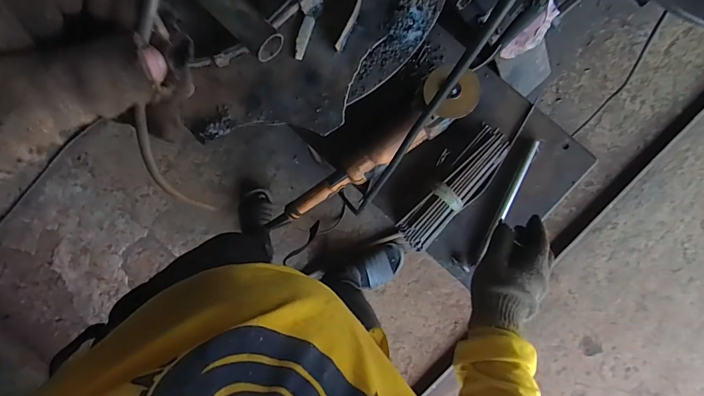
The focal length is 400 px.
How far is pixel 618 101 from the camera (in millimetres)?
1181

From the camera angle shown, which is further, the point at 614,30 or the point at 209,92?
the point at 614,30

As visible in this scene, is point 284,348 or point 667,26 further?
point 667,26

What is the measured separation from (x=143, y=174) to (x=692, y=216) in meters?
1.701

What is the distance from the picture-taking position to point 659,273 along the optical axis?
3.990 feet

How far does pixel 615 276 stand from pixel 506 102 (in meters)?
0.815

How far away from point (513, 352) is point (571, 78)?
1.036 m

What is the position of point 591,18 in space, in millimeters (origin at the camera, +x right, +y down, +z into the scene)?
(699, -525, 1165)

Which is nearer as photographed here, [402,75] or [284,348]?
[284,348]

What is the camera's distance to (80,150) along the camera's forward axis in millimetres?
1293

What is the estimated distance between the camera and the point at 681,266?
1233mm

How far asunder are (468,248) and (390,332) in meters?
0.637

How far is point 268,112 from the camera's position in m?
0.416

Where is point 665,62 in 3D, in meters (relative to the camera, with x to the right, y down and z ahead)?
(0.914, -0.394, 1.164)

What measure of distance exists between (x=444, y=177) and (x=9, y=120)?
2.032 ft

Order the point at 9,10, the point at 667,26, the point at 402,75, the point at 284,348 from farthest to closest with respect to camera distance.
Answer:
the point at 667,26, the point at 402,75, the point at 284,348, the point at 9,10

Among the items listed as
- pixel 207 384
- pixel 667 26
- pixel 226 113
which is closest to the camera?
pixel 207 384

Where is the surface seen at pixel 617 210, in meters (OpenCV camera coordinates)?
(0.788, 0.036, 1.184)

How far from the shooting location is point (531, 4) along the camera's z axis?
1.488 ft

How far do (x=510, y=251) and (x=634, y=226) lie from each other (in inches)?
37.72

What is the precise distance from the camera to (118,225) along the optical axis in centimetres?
129.9

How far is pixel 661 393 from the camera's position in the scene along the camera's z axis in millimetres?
1288

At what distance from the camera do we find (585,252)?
1212 millimetres
